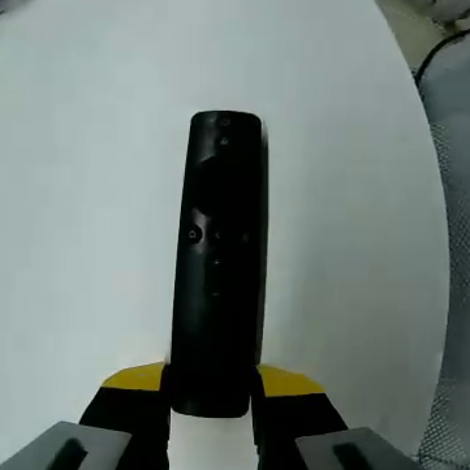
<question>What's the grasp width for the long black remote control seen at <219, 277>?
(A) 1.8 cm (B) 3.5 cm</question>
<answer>B</answer>
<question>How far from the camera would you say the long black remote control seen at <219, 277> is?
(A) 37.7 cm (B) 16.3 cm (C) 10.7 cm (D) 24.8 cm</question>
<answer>C</answer>
